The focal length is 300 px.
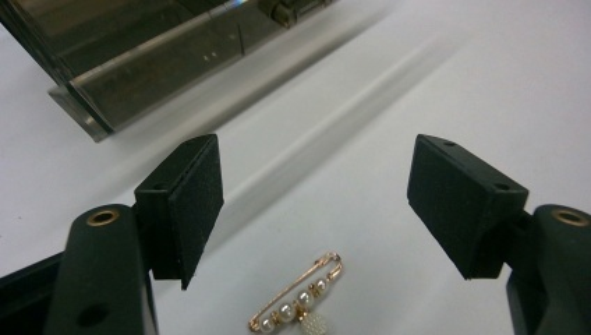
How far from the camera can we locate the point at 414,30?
0.880 feet

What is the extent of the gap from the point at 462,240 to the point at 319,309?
97 millimetres

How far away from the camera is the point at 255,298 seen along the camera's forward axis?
161mm

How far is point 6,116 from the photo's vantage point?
23.3 centimetres

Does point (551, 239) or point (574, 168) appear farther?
point (574, 168)

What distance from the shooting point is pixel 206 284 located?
0.543ft

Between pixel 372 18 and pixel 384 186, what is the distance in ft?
0.573

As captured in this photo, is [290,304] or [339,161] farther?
[339,161]

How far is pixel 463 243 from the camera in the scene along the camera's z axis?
0.082m

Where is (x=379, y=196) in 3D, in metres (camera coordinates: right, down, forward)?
(0.052, 0.018, 0.188)

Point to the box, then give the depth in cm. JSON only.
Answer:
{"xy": [154, 57], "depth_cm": 12.0}

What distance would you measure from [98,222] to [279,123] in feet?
0.529

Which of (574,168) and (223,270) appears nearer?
(223,270)

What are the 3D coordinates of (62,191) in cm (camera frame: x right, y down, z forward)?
(-15.5, 1.6, 19.9)

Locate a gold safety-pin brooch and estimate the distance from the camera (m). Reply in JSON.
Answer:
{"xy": [303, 302], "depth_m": 0.158}

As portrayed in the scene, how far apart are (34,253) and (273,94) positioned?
18.4 cm

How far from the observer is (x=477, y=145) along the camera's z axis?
203mm

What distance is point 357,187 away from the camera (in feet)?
0.629

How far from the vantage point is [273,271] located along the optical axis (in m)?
0.167
